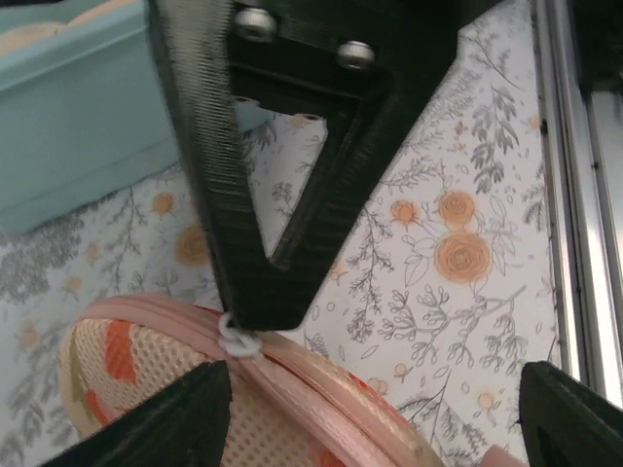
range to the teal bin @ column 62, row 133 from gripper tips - 11.7 inches
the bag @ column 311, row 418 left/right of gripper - left
